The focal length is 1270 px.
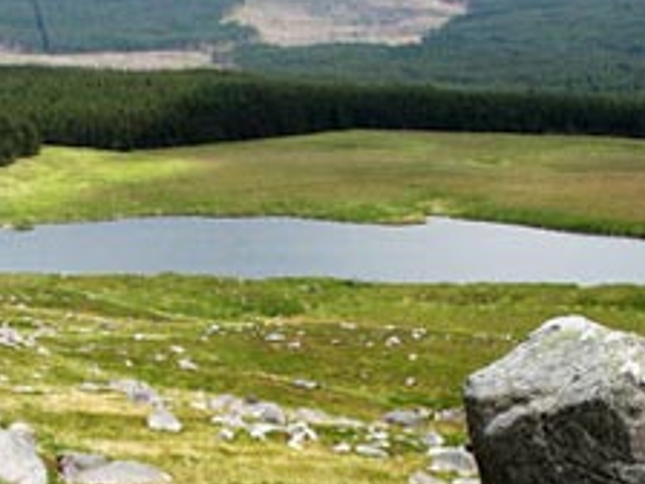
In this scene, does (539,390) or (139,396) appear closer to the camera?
(539,390)

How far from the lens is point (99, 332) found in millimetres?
65501

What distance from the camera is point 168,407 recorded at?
44.0 meters

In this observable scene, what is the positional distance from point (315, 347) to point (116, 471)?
3842cm

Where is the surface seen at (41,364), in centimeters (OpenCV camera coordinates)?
(-1137, 496, 5096)

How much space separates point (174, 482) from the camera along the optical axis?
28114 mm

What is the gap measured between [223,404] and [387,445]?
7476mm

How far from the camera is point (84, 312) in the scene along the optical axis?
78543 millimetres

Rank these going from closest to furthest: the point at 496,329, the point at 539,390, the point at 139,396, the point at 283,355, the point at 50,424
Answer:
1. the point at 539,390
2. the point at 50,424
3. the point at 139,396
4. the point at 283,355
5. the point at 496,329

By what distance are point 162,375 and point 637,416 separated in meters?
37.4

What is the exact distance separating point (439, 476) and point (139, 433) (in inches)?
360

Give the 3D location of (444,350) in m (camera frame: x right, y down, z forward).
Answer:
(6.46, 5.75, 67.37)

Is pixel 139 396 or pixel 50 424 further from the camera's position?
pixel 139 396

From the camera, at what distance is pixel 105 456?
103 feet

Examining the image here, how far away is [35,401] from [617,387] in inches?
1041

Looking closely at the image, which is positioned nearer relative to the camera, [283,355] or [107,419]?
[107,419]

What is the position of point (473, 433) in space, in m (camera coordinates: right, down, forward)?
(2.31, 2.94, 19.40)

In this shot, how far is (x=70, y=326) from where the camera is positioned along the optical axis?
67.0m

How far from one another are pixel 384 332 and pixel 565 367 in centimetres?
5313

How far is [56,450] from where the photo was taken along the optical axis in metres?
32.0

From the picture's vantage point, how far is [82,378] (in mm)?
48766

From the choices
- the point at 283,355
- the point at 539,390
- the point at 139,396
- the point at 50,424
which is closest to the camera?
the point at 539,390

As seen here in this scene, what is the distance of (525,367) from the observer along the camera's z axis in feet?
64.5
